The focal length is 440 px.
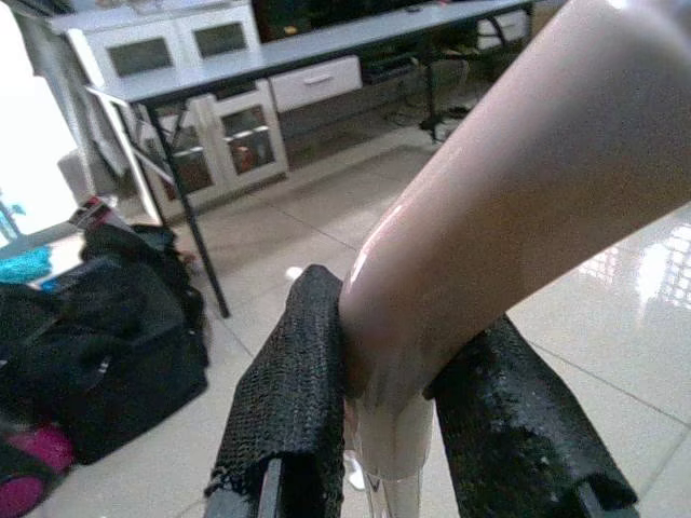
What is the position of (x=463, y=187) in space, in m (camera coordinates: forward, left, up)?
(0.056, -0.015, 0.008)

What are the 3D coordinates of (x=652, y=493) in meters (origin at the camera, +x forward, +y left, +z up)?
(0.758, -0.524, -0.414)

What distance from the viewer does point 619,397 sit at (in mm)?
908

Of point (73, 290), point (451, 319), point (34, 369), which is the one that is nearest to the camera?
point (451, 319)

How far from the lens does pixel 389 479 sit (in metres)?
0.111

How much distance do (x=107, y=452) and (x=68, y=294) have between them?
0.390 m

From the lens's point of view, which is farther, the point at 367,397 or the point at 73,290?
the point at 73,290

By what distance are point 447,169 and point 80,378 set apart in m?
1.024

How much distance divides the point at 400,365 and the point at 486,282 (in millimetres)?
21

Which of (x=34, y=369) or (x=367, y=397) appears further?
(x=34, y=369)

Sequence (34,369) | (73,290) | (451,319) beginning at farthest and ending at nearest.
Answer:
(73,290) → (34,369) → (451,319)

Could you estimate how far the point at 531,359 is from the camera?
0.063 metres

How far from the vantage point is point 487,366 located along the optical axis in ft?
0.205

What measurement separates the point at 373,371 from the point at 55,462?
3.735 ft

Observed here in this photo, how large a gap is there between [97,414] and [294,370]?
1.081 metres

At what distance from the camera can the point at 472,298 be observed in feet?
0.201

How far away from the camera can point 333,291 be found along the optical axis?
0.074 metres

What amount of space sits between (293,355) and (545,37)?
0.194 ft

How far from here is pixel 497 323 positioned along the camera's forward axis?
69mm

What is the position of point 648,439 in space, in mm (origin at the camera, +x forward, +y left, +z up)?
(832, -569, -353)

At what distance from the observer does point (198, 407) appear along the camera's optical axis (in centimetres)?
106.1

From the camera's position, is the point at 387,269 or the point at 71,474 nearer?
the point at 387,269

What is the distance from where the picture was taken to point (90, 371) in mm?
893
